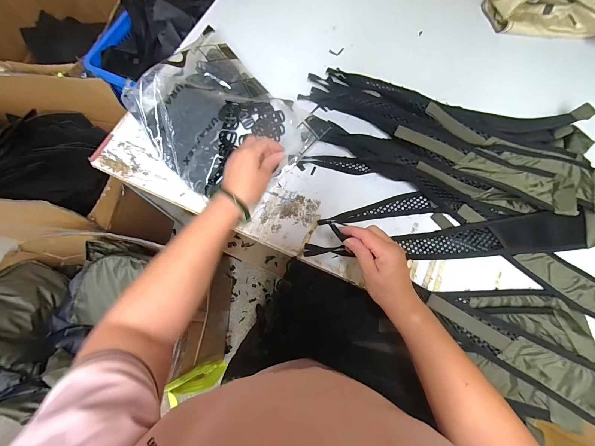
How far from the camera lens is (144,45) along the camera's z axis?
90.1cm

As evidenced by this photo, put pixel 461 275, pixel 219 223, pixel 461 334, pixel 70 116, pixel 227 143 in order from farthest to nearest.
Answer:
pixel 70 116 > pixel 227 143 > pixel 461 275 > pixel 461 334 > pixel 219 223

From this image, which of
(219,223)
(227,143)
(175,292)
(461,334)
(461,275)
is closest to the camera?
(175,292)

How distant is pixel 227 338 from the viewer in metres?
1.12

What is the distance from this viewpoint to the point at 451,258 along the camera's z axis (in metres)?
0.48

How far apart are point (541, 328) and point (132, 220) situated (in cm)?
106.5

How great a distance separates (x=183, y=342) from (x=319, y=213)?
50.3cm

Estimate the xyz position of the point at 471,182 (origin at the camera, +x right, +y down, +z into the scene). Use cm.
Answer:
(29.4, -6.9, 47.3)

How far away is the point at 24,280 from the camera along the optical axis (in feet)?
2.42

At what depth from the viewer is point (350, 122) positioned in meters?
0.58

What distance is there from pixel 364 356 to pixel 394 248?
202 millimetres

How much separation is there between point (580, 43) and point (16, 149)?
5.279 ft

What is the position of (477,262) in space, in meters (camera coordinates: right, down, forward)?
(0.305, 0.067, 0.475)

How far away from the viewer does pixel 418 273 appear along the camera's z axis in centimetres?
47.3

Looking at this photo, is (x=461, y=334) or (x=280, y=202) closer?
(x=461, y=334)

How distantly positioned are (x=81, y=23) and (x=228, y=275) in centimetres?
126.6

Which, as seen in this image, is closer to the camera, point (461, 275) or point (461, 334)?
point (461, 334)

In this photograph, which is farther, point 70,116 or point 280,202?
point 70,116

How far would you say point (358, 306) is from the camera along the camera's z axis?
0.47 metres

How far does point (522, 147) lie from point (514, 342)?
0.33 metres

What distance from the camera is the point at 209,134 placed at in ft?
1.81

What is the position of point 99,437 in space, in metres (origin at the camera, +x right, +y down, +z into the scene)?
(-0.125, 0.135, 0.177)

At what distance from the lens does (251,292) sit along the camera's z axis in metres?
1.19
